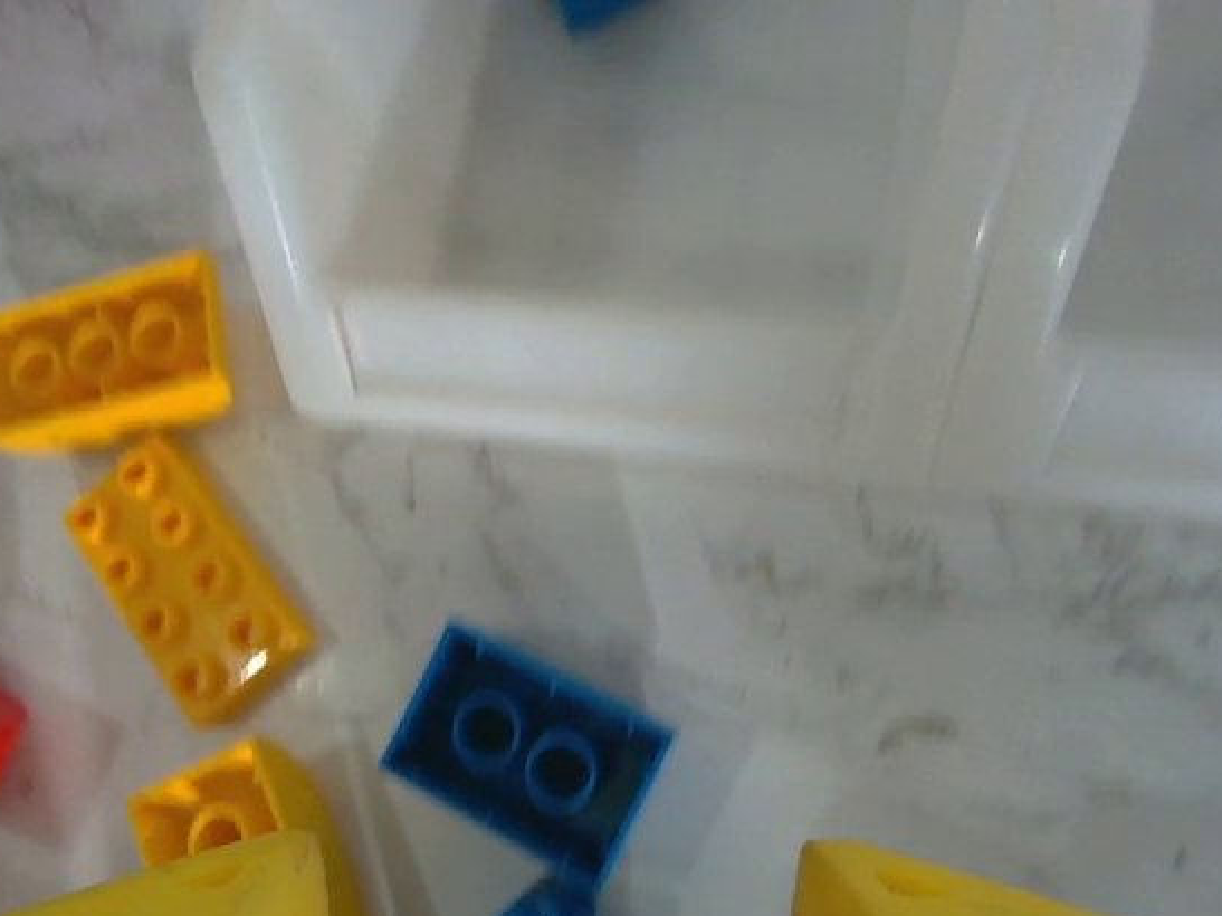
<question>If the yellow brick located at (x=92, y=363) is to end up where the blue lego located at (x=548, y=760) is now, must it go left or right in the camera view?</question>
<answer>right</answer>
<question>Starting a slow upward pan at the bottom of the picture, which would a viewer see before the other: the blue lego located at (x=548, y=760) or the yellow brick located at (x=92, y=363)?</question>
<answer>the blue lego</answer>
<question>If the blue lego located at (x=548, y=760) were shoved straight toward the yellow brick located at (x=92, y=363), which way would it slide in the camera's view, right or left?</question>
<answer>left</answer>
<question>If the photo were a map with north at the top, would the yellow brick located at (x=92, y=363) be south of the blue lego located at (x=548, y=760)?</question>
<answer>no</answer>
